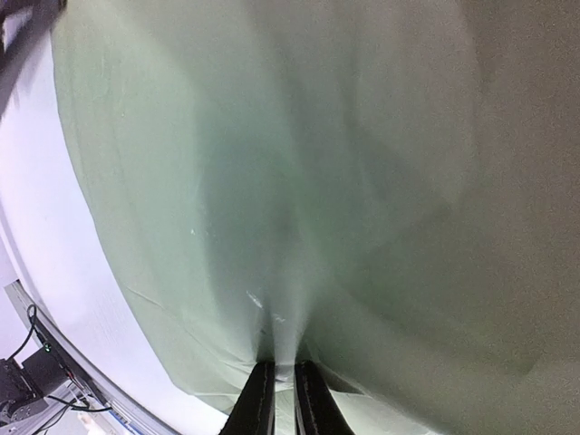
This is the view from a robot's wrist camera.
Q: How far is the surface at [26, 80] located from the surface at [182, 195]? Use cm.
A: 13.8 cm
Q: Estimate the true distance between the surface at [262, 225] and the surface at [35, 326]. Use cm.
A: 52.3 cm
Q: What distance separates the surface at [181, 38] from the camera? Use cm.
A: 6.7 cm
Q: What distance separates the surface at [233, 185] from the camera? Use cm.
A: 7.8 cm
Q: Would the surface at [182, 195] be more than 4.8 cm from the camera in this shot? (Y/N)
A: Y
